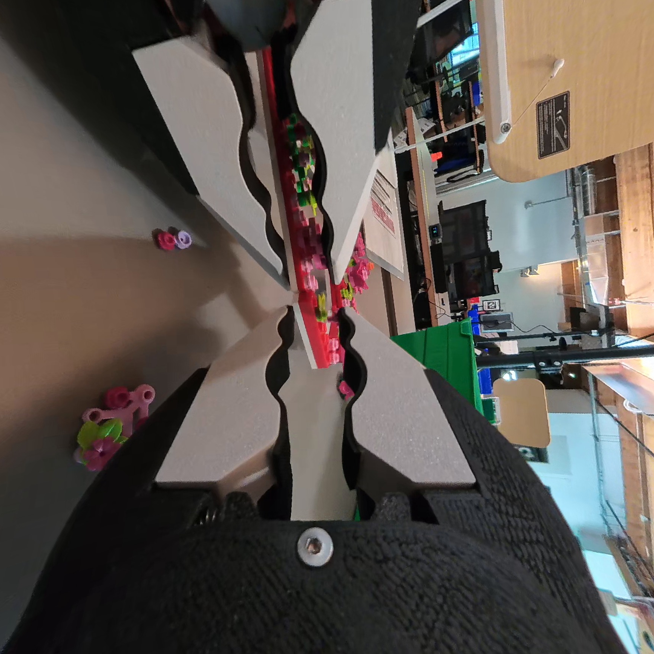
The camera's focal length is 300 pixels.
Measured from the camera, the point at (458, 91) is 4183 millimetres away.
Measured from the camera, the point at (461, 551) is 49 millimetres away.
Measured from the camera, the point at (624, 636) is 4783 millimetres away.
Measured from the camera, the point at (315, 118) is 100 millimetres away.
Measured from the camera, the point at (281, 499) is 177 millimetres away.
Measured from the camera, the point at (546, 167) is 455 millimetres away.
